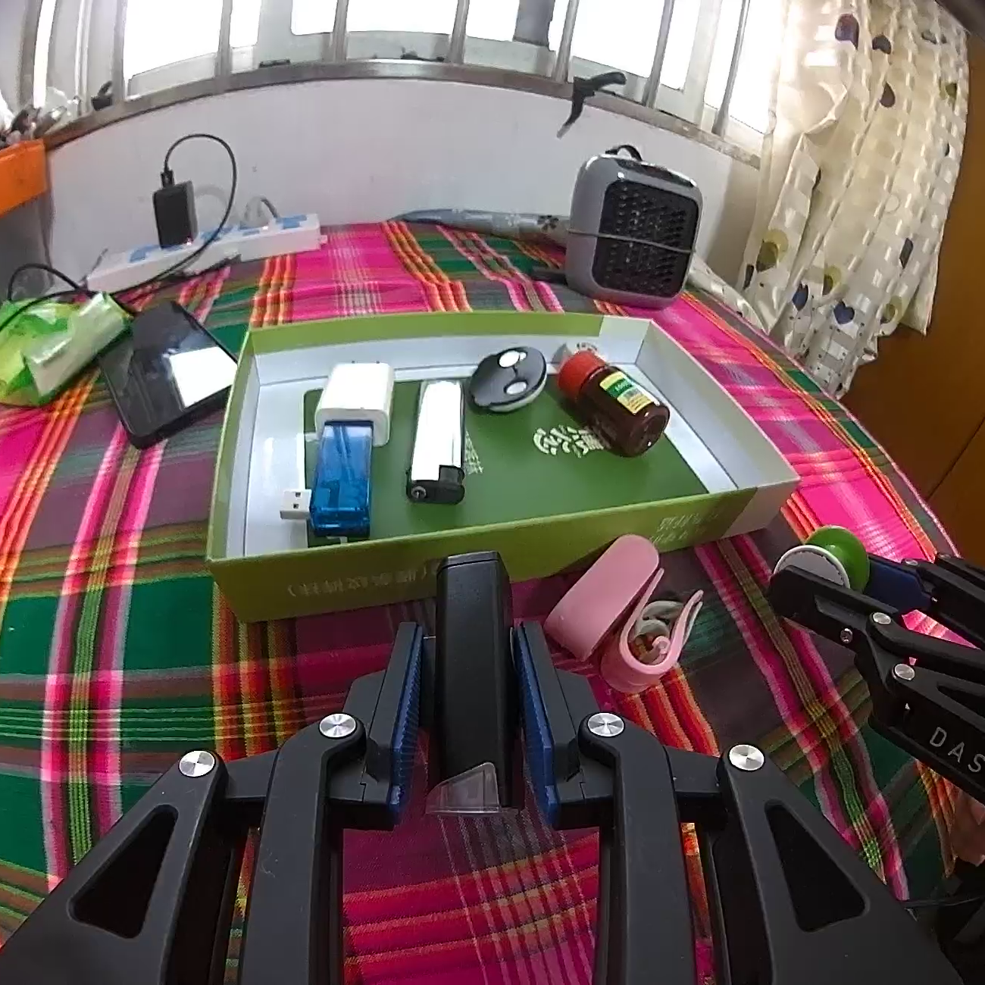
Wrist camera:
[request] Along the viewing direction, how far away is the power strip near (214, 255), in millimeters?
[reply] It's about 352mm away.
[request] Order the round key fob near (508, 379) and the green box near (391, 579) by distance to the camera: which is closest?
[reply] The green box is closer.
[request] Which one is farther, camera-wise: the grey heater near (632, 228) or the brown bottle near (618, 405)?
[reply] The grey heater is the more distant one.
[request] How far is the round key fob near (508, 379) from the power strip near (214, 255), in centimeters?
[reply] It comes to 34.8cm.
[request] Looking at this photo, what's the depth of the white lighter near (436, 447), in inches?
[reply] The white lighter near (436, 447) sits about 7.5in away.
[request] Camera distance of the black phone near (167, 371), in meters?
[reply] 0.221m, roughly.
